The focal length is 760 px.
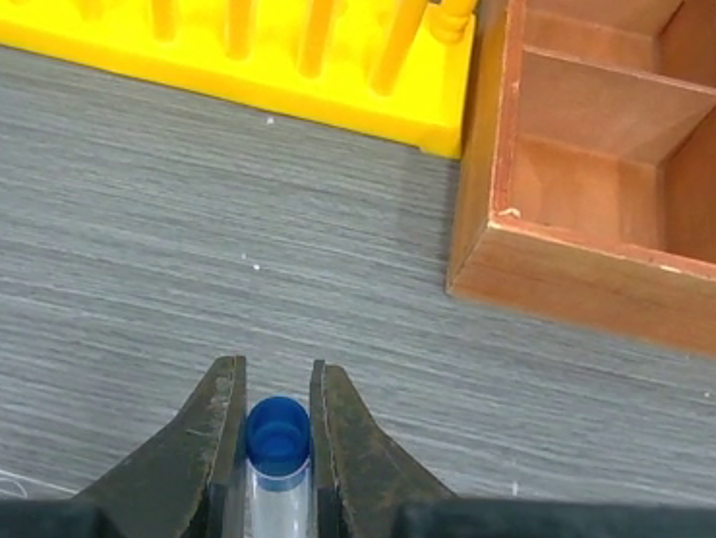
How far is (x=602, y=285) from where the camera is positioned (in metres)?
0.27

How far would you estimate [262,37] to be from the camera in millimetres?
324

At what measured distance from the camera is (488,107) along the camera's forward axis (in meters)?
0.30

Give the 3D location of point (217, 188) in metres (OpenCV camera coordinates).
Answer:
(-0.056, -0.032, 0.299)

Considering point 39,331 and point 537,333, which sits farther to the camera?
point 537,333

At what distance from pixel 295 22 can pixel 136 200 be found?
10.8 cm

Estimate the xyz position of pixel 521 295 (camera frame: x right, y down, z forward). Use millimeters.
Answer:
(59, 10, 284)

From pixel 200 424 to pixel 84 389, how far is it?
15.8cm

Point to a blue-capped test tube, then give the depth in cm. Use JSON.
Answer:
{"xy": [279, 508], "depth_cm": 15.3}

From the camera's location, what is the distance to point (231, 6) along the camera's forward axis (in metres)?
0.29

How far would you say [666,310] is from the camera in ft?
0.91

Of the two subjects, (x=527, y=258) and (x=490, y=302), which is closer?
(x=527, y=258)

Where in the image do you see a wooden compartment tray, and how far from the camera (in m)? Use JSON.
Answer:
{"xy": [496, 242], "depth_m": 0.260}

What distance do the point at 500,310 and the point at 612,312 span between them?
39 millimetres

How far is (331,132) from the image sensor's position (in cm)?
32.4

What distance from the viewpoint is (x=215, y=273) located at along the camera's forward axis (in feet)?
0.91

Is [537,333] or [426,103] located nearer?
[537,333]

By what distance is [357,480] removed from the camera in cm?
8.8

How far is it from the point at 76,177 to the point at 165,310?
7.0 cm

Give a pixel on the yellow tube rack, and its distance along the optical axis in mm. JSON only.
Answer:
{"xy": [225, 29], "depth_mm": 306}
